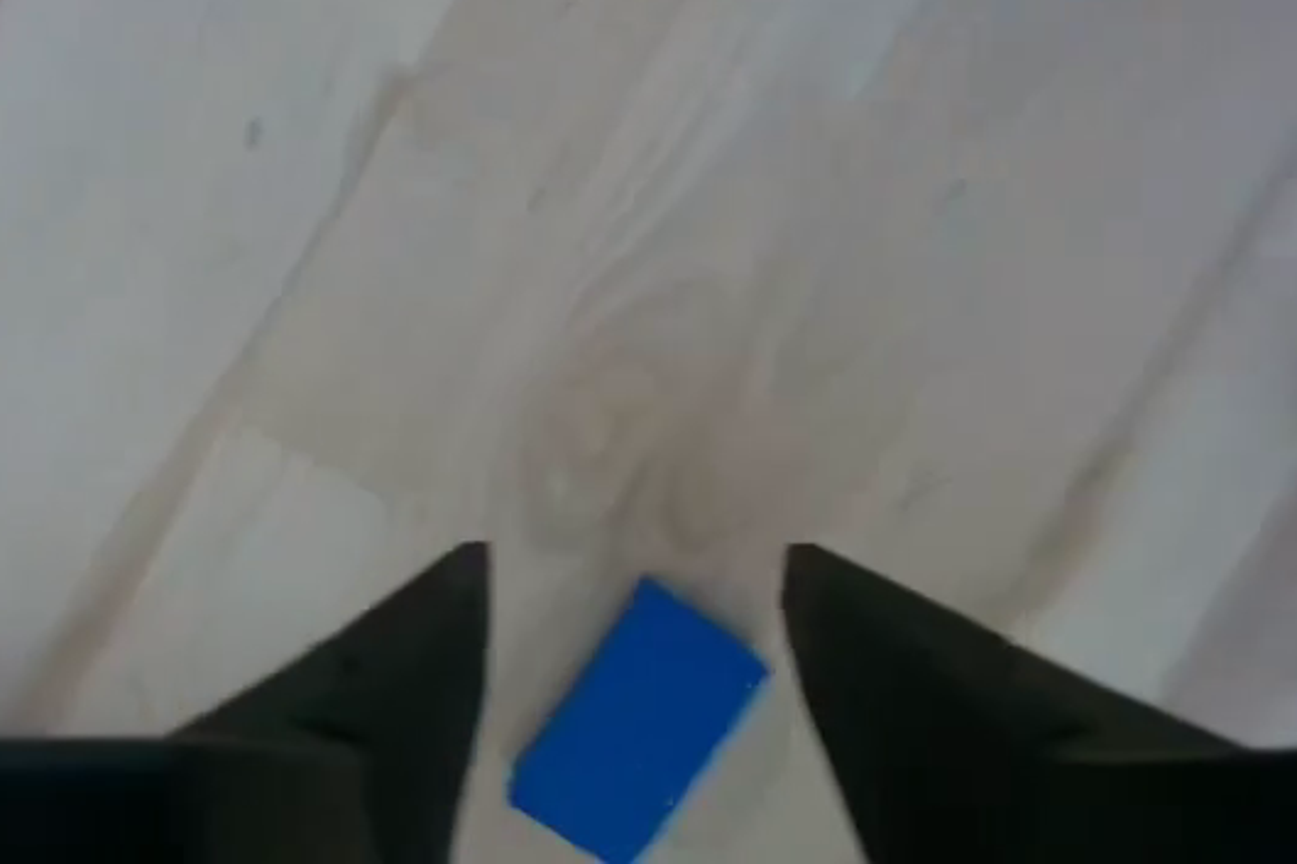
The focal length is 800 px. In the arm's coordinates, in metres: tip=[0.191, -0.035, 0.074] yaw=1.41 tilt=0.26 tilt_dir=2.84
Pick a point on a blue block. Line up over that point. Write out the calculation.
Blue block: pixel (635, 720)
Where the gripper would land: (591, 477)
Offset right in the image ≈ 0.009 m
Offset up in the image ≈ -0.055 m
Image right, in the arm's axes = (cos(yaw), sin(yaw)) = (cos(1.41), sin(1.41)) = (0.160, 0.987)
Image up, in the arm's axes = (-sin(yaw), cos(yaw)) = (-0.987, 0.160)
Move = offset right · image right + offset up · image up = 0.009 · (0.160, 0.987) + (-0.055) · (-0.987, 0.160) = (0.056, 0.000) m
New position = tip + move = (0.191, -0.035) + (0.056, 0.000) = (0.247, -0.035) m
Length of the move = √(0.056² + 0.000²) = 0.056 m
Already lined up (within 0.02 m)? 0.056 ≥ 0.02, so no
